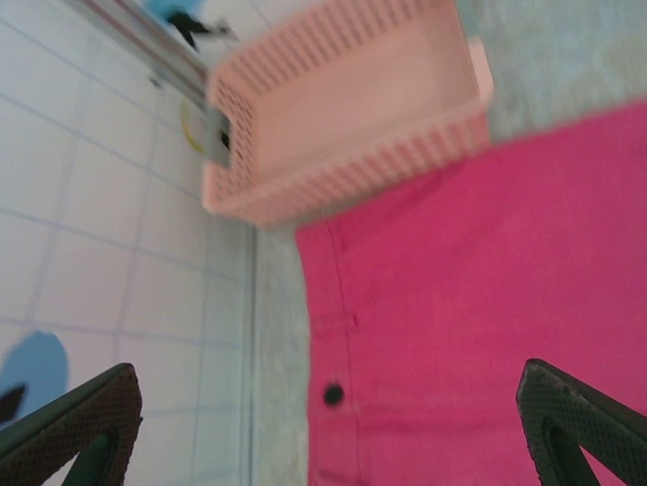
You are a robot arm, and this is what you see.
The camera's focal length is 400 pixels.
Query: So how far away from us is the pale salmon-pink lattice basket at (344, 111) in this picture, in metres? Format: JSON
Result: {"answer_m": 0.453}
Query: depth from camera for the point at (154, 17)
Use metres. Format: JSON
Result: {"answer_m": 0.443}
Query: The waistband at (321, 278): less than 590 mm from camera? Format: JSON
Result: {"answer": true}
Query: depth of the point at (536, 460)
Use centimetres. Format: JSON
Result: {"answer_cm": 8.8}
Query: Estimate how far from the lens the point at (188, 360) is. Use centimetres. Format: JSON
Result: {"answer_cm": 42.3}
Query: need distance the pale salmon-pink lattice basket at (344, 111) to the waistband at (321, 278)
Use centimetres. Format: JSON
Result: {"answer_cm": 19.4}
